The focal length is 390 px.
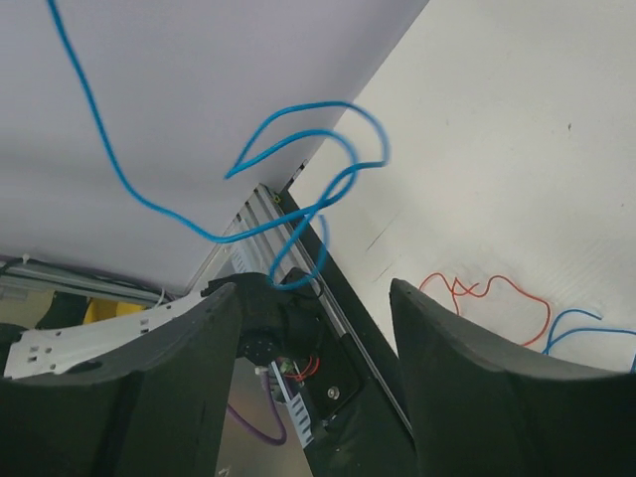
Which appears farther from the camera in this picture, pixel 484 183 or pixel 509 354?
pixel 484 183

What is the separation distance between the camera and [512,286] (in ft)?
1.124

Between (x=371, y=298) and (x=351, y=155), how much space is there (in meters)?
0.213

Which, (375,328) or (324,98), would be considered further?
(324,98)

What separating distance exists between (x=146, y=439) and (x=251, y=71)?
1.868 feet

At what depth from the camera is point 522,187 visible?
362 millimetres

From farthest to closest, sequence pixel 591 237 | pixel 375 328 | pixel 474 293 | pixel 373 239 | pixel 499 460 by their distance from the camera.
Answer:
pixel 373 239 > pixel 375 328 > pixel 474 293 > pixel 591 237 > pixel 499 460

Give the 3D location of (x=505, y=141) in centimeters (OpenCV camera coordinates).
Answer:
(18.7, -10.3, 38.8)

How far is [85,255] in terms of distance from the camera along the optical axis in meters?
0.639

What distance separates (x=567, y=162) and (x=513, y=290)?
12.3cm

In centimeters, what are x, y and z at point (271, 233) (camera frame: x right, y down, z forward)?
(-7.6, -1.7, 62.4)

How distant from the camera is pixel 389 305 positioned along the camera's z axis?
42.9 cm

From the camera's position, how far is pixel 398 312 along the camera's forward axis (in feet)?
0.449

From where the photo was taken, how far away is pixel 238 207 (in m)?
0.704

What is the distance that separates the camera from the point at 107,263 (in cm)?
66.5

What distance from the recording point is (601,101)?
0.334 meters

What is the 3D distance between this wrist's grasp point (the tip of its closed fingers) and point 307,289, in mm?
365

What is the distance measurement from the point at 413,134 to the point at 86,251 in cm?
54.6

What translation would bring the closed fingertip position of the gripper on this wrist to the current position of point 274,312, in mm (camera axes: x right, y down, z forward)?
(-44, 52, 245)

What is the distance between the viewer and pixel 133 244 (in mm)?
661

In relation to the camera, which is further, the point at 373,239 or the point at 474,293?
the point at 373,239

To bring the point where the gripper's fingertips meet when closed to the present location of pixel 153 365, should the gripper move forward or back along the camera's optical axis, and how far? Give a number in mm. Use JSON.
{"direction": "back", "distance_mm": 75}

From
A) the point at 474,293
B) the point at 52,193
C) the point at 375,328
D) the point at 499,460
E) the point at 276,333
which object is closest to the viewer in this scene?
the point at 499,460

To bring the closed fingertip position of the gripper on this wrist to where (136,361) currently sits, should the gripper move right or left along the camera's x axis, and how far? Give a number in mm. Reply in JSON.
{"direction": "left", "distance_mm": 35}

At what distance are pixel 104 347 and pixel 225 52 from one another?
403 millimetres

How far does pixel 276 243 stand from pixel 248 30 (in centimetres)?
30.3

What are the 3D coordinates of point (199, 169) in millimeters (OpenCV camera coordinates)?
(-193, -120, 623)
